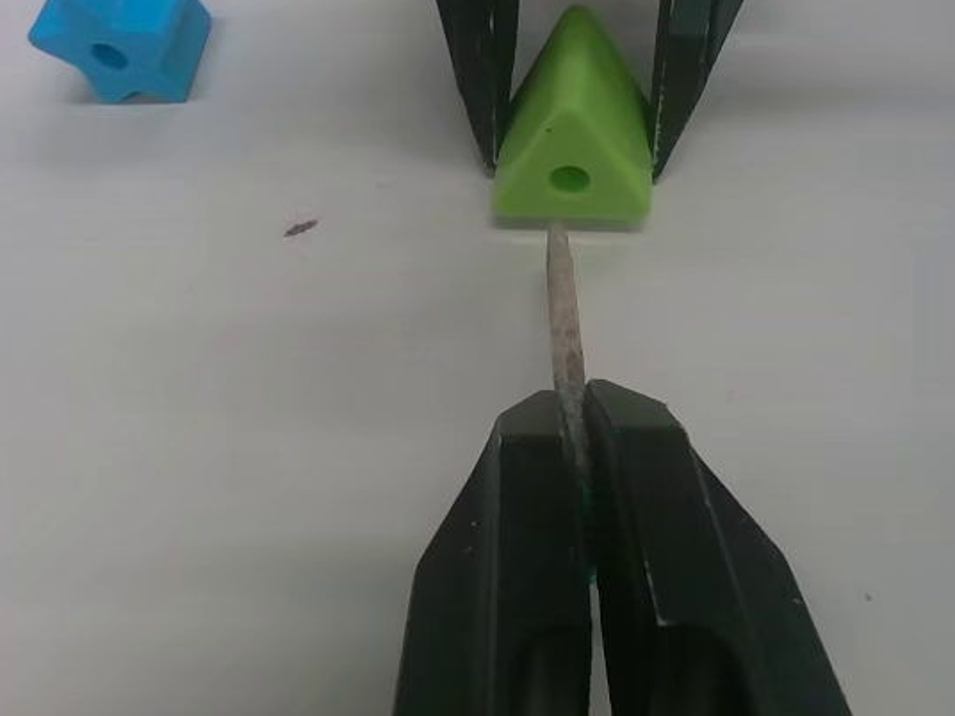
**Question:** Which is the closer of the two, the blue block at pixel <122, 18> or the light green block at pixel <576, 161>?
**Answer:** The light green block is in front.

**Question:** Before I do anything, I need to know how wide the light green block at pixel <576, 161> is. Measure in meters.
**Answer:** That'd be about 0.026 meters.

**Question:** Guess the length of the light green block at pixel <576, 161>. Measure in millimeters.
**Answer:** Somewhere around 42 millimeters.

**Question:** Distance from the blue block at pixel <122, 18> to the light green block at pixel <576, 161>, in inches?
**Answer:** That's roughly 4.2 inches.

